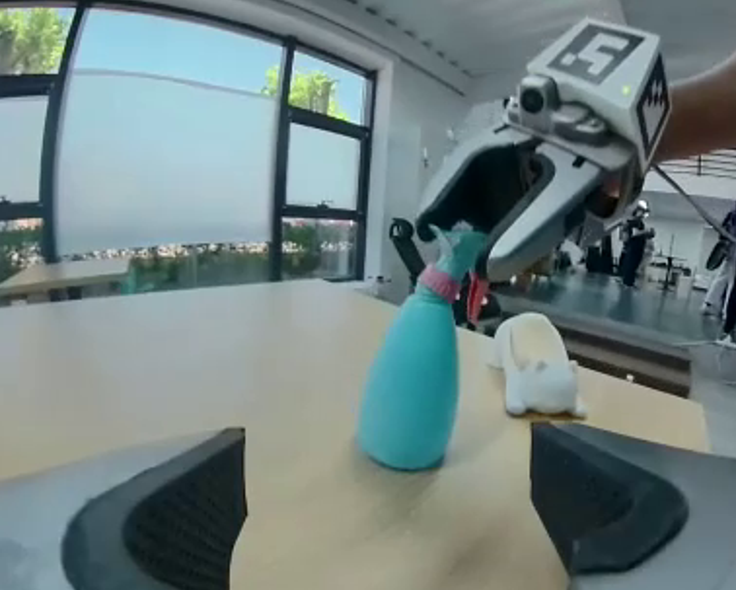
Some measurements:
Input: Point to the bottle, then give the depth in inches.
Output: 407,386, 8.1 in
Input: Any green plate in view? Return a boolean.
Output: False
